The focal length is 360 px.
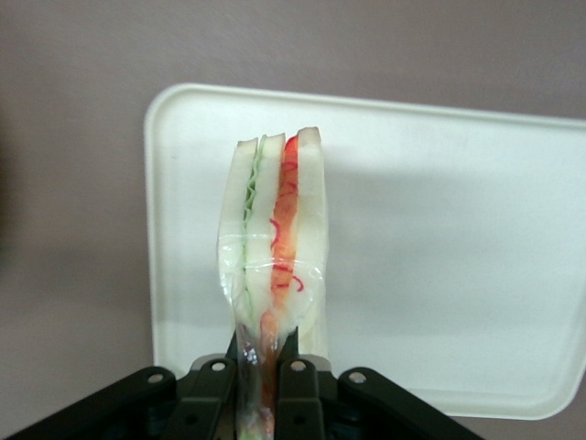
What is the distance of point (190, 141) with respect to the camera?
26.1 centimetres

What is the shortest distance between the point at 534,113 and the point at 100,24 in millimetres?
312

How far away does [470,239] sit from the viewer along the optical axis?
11.25 inches

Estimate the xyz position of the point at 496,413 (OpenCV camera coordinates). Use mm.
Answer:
(193, 181, 339)

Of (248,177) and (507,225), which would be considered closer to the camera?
(248,177)

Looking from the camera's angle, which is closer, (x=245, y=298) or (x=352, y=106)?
(x=245, y=298)

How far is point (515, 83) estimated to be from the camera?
0.252 meters

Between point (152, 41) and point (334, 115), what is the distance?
0.446 ft

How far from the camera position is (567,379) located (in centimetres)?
32.8

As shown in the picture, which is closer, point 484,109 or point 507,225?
point 484,109

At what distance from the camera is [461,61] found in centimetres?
24.7

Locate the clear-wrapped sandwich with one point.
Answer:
(276, 238)

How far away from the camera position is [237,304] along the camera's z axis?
0.133 meters

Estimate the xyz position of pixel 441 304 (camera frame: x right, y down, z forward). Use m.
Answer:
(0.125, 0.068, 0.303)

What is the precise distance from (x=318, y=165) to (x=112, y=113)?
0.587 feet

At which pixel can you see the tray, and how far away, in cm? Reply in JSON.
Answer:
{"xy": [439, 258], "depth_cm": 29.0}

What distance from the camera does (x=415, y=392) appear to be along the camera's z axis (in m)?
0.331

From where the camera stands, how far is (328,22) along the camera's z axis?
0.786 ft
